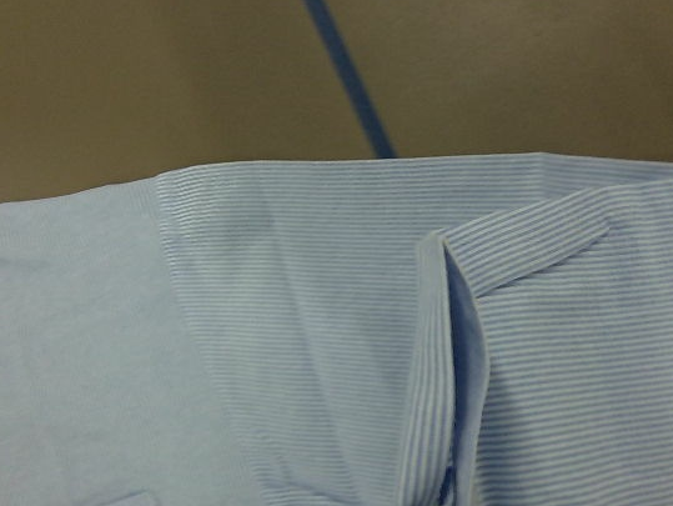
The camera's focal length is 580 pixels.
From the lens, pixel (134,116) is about 0.342 m away.
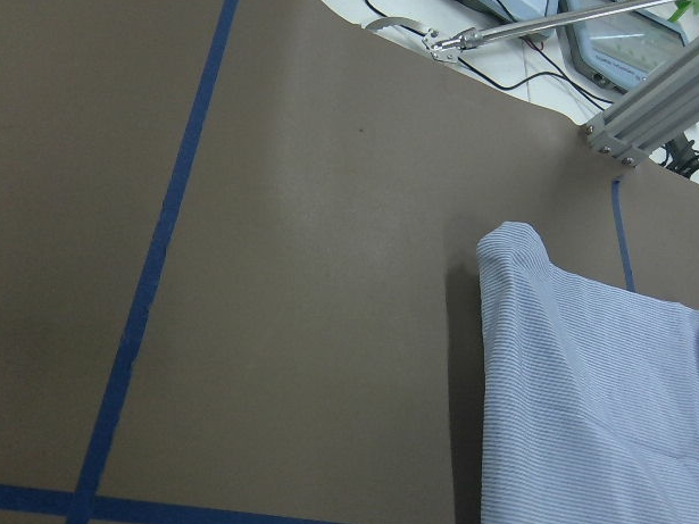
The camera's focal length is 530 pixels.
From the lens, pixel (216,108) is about 0.368 m away.
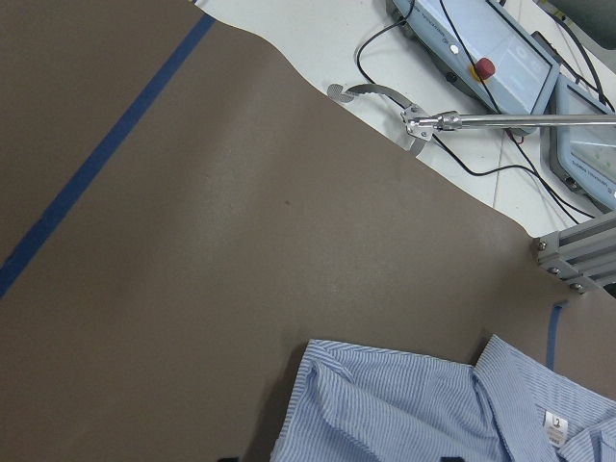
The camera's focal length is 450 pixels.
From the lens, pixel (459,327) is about 0.363 m away.
